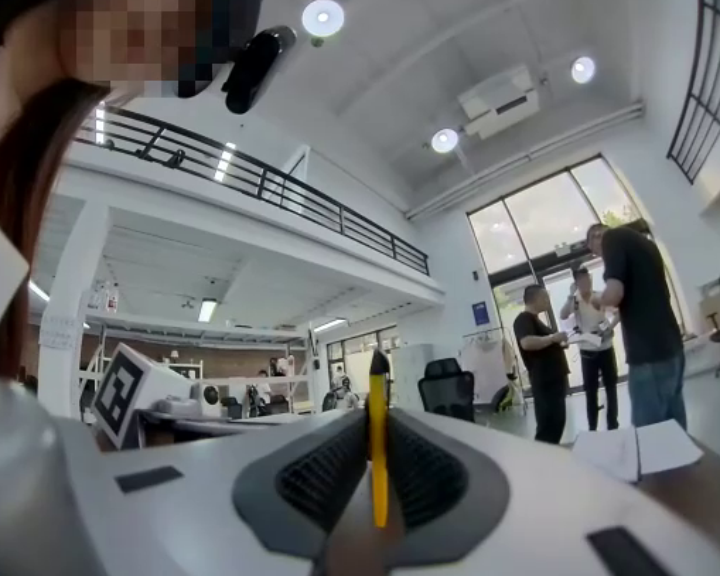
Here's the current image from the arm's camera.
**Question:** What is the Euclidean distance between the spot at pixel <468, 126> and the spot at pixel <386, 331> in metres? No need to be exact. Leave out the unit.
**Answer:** 5.0

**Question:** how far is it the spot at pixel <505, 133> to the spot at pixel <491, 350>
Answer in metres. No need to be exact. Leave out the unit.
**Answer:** 4.7

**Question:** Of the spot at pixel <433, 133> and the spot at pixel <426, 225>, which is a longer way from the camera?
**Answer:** spot at pixel <426, 225>

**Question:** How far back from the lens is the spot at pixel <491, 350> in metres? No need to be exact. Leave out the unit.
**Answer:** 3.3

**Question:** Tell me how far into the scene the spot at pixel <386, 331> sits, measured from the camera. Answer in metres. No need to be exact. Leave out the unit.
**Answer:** 5.5

